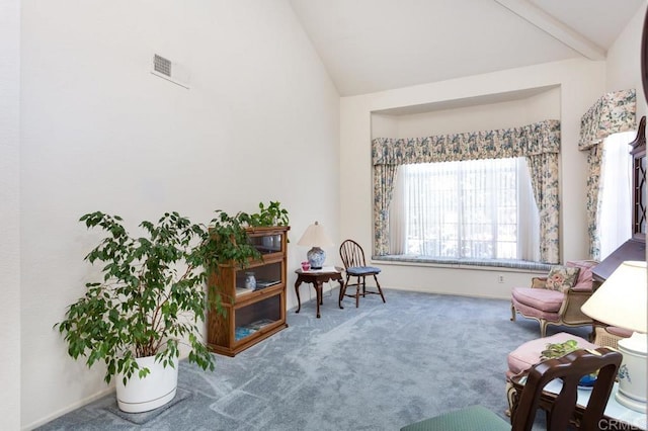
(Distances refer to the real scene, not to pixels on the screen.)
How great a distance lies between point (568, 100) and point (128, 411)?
19.0 feet

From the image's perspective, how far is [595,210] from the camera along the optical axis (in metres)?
4.21

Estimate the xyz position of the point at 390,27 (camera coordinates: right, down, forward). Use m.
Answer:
(0.91, -2.58, 4.84)

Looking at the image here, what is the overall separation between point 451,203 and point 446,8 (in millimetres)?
2842

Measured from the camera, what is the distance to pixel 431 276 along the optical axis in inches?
221

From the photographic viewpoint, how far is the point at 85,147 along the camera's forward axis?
2.37 metres

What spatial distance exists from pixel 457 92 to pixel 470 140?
75 cm

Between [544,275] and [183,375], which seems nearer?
[183,375]

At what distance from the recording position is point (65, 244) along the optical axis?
226 cm

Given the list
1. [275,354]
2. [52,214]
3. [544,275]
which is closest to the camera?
[52,214]

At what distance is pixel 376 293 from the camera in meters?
5.41

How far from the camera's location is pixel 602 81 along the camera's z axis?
14.7ft

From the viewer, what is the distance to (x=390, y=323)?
4062mm

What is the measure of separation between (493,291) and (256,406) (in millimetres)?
4138

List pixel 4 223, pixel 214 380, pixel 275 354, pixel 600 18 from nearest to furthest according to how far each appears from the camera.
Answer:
pixel 4 223
pixel 214 380
pixel 275 354
pixel 600 18

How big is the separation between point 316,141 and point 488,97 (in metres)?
2.68

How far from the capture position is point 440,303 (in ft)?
16.3

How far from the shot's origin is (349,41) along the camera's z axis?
5.18 meters

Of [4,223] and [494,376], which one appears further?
[494,376]

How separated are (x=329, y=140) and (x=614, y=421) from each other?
4.93m

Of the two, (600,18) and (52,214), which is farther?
(600,18)

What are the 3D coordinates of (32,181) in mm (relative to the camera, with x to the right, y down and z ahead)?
(-1731, -202, 2098)

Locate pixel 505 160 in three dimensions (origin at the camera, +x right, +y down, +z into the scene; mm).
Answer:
(2811, -853, 5457)
